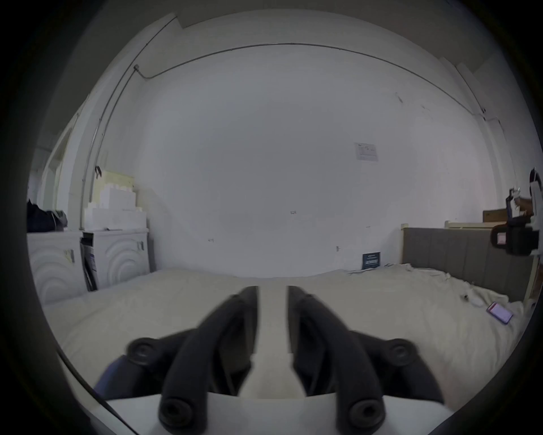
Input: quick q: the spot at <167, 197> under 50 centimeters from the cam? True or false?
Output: False
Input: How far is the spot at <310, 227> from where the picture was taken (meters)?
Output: Approximately 1.163 meters
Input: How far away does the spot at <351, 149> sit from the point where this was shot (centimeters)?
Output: Approximately 115.9 centimeters
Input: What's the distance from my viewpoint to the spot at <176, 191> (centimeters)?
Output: Approximately 123.7 centimeters
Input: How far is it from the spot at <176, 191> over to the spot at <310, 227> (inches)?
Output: Approximately 45.9 inches
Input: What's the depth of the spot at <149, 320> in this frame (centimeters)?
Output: Approximately 41.7 centimeters
